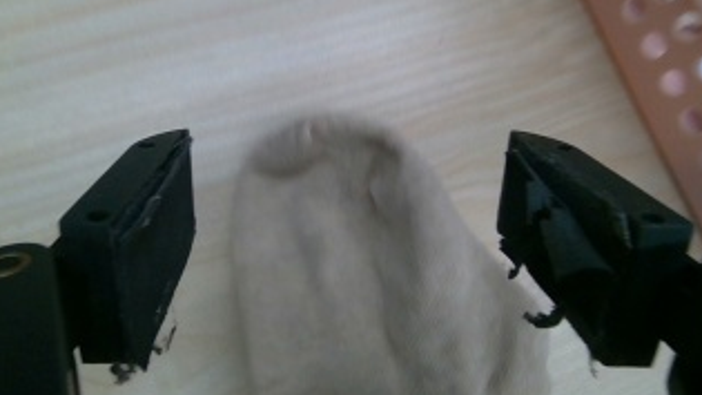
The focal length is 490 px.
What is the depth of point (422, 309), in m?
0.165
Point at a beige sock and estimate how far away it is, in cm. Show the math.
Position in the image: (384, 306)
Edge pixels: (235, 261), (493, 261)
Apparent size = 493 − 235 = 258 px
Actual size ≈ 9.2 cm
Depth = focal length × actual size / apparent size = 490 × 9.2 / 258 = 17.5 cm
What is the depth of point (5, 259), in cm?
6.7
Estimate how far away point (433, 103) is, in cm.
18.8
